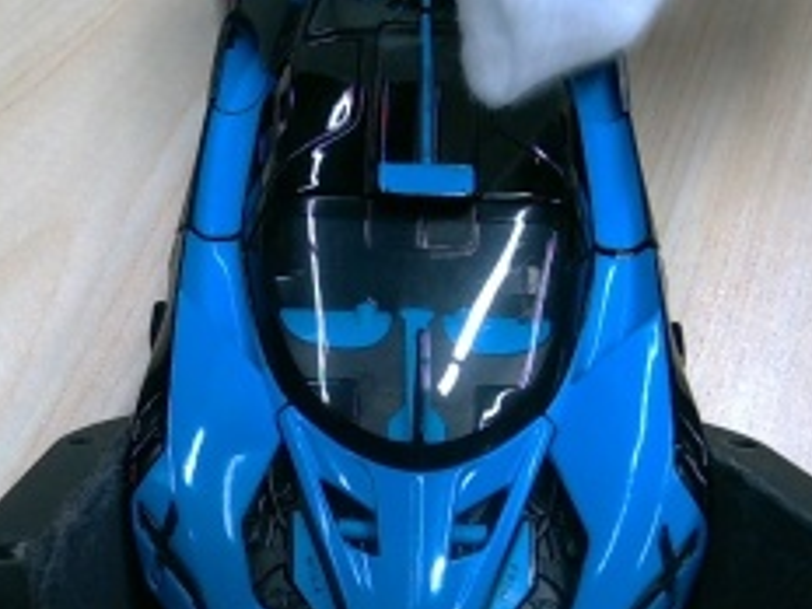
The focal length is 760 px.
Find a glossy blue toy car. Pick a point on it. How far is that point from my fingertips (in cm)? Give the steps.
Where the fingertips would meet: at (397, 467), depth ≈ 11.4 cm
Glossy blue toy car: at (418, 456), depth ≈ 8.0 cm
Ahead = object depth − fingertip depth = 8.0 − 11.4 = -3.4 cm
Right of the fingertips ≈ -0.1 cm
Down from the fingertips ≈ -0.3 cm
Total distance = √(ahead² + right² + down²) = √((-3.4)² + (-0.1)² + (-0.3)²) = 3.4 cm
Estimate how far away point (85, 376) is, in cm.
11.8
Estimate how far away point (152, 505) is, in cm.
7.9
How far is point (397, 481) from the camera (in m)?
0.078
